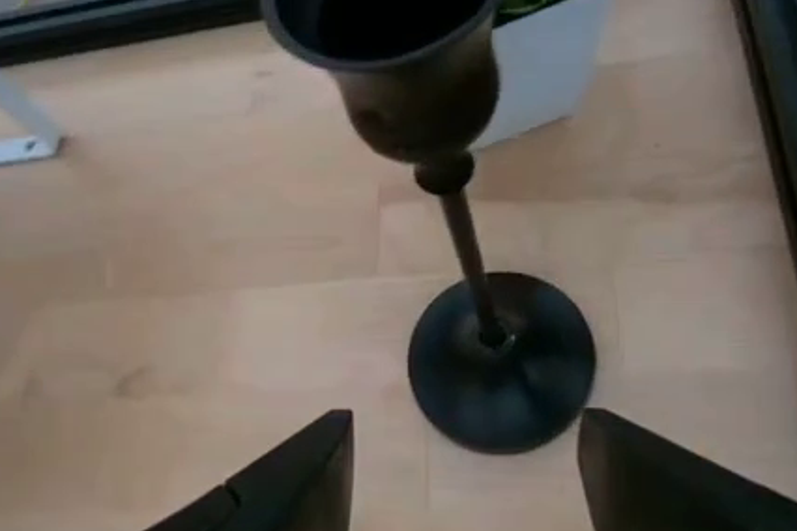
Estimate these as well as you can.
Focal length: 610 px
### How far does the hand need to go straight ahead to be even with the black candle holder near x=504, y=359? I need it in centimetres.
Approximately 11.1 centimetres.

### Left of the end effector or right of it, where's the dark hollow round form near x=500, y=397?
From what I can see, right.

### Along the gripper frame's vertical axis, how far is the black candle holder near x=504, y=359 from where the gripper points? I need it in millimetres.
The up/down move of the end effector in its own frame that lines it up with the black candle holder near x=504, y=359 is 34 millimetres down.

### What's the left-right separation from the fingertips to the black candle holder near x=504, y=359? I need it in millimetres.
25 millimetres to the right.

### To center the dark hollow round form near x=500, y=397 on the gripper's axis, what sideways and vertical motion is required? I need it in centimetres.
The gripper should go 2.3 centimetres to the right and 4.5 centimetres down.

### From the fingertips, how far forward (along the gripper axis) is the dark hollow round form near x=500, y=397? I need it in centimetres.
10.3 centimetres from the fingertips.

